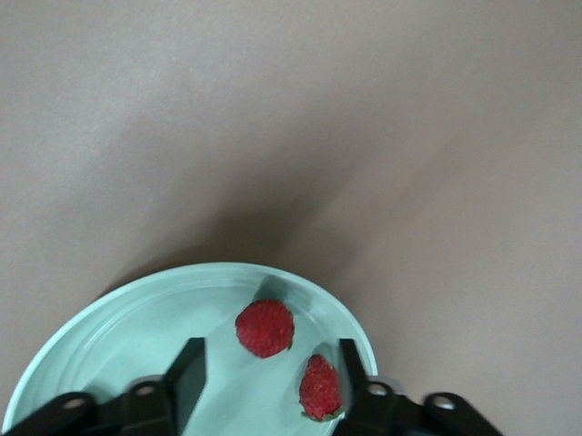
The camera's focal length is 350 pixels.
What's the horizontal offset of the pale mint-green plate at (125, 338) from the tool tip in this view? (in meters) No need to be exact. 0.08 m left
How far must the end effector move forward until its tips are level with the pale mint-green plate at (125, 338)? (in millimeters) 26 mm
